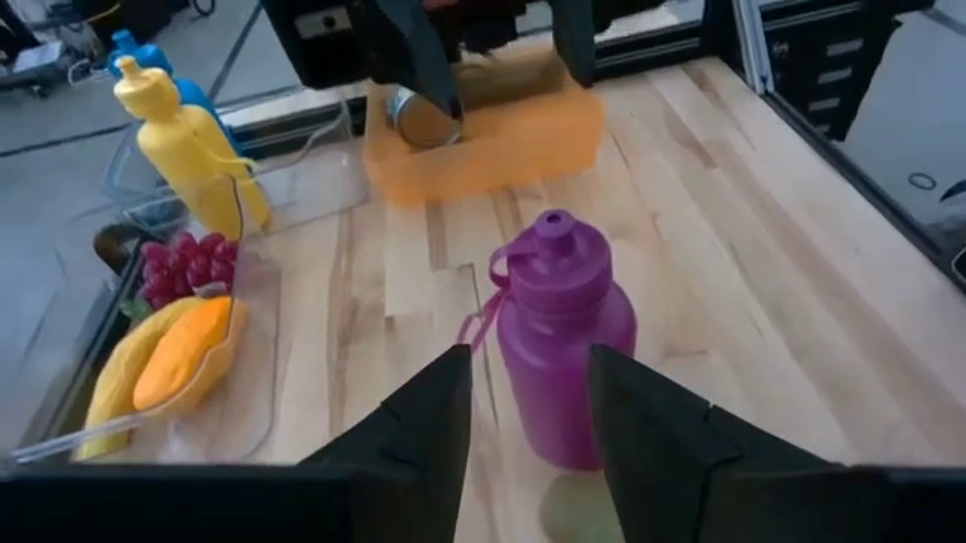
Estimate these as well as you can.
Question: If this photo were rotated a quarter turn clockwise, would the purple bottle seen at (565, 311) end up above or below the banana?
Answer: Below

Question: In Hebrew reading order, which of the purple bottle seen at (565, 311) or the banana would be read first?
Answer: The purple bottle

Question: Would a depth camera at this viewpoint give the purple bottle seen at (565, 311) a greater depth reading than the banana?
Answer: No

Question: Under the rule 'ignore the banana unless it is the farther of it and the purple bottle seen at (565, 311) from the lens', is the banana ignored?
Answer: No

